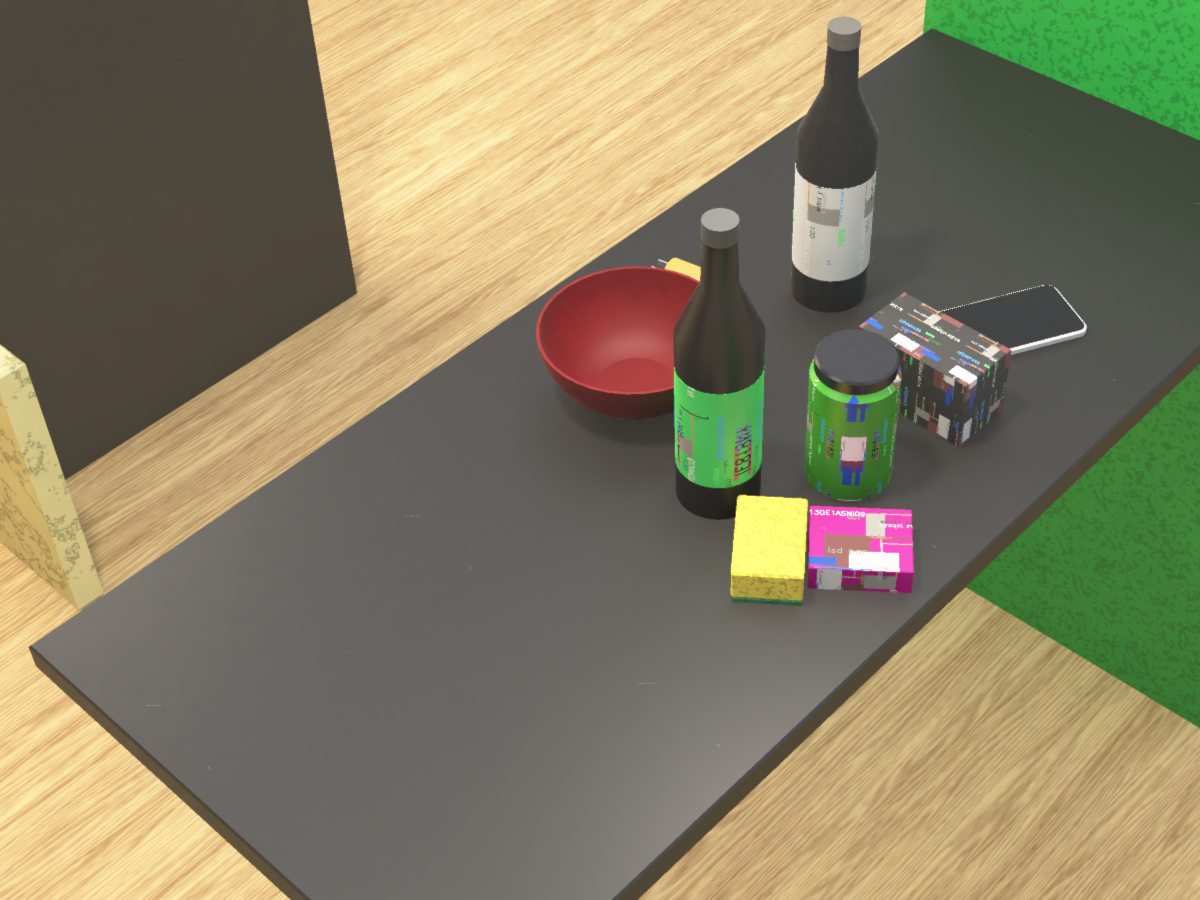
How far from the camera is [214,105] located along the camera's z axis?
9.259 feet

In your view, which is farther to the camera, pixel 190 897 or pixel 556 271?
pixel 556 271

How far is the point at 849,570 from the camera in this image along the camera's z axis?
1544 mm

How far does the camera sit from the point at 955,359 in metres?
1.652

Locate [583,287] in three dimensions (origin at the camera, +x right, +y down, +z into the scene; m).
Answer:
(-0.016, -0.156, 1.766)

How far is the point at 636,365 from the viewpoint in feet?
5.815

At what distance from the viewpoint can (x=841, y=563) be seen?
154.8cm

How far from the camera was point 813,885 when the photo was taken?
7.786ft

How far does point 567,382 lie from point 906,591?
0.357 meters

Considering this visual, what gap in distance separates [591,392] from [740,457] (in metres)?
0.159

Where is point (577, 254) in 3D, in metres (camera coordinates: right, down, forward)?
(-0.041, -0.353, 3.332)

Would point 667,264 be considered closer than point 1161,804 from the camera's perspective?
Yes

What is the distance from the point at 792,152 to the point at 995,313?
341 mm

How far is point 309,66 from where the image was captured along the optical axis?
2.930 m

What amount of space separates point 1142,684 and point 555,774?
4.512 ft

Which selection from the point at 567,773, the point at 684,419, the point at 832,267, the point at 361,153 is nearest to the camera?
the point at 567,773

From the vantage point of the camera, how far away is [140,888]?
2.410 meters
